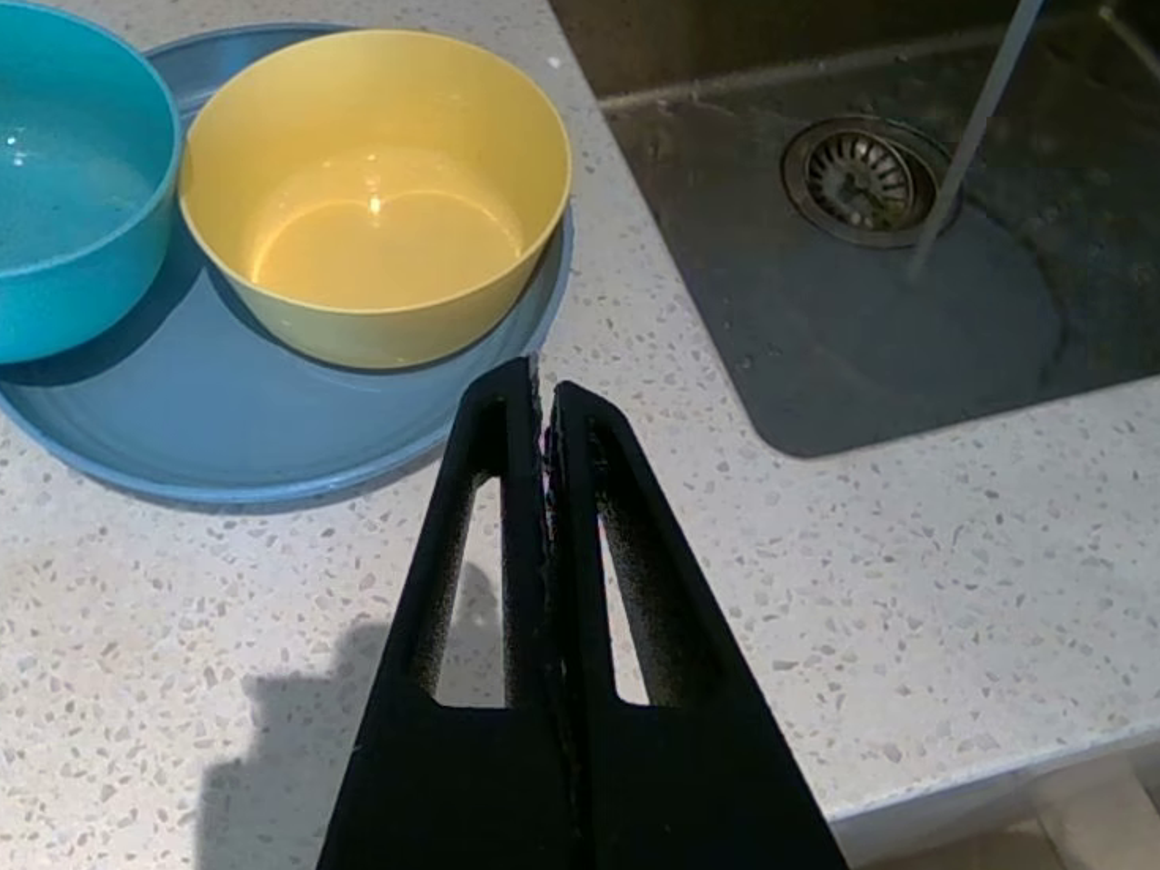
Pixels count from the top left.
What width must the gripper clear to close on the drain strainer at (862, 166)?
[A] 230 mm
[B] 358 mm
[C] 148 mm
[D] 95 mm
D
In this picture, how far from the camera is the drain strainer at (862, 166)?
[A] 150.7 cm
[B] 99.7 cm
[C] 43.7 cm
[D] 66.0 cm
D
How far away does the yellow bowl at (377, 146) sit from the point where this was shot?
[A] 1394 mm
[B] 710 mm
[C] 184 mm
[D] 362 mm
D
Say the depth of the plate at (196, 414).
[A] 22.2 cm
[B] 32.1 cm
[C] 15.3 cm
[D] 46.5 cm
B
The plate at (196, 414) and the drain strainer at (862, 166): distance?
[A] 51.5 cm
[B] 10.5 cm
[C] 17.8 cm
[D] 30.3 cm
A
